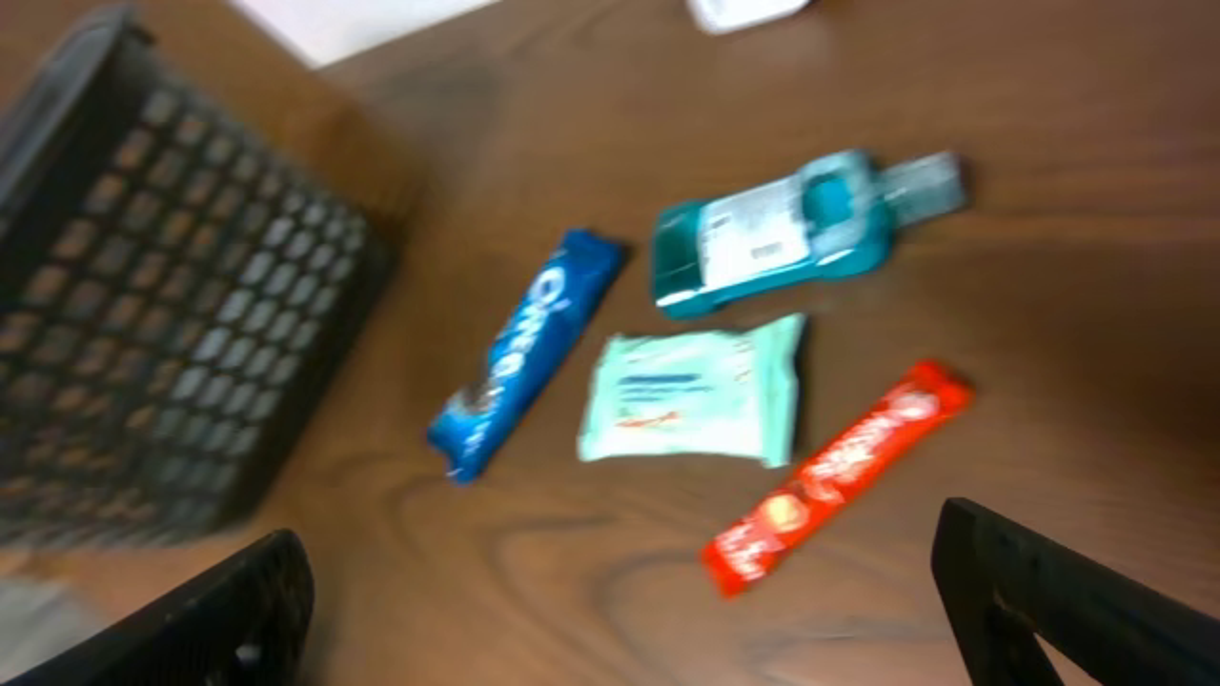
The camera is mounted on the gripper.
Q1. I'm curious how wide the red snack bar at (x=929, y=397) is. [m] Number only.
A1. 0.027

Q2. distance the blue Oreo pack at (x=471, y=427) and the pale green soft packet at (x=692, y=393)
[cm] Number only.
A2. 16.7

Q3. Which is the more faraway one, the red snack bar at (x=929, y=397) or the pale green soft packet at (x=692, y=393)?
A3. pale green soft packet

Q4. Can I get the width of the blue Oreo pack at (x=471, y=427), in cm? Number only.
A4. 4.5

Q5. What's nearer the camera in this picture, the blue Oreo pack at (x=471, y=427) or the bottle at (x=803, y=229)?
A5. bottle

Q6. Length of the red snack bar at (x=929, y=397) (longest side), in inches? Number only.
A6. 6.0

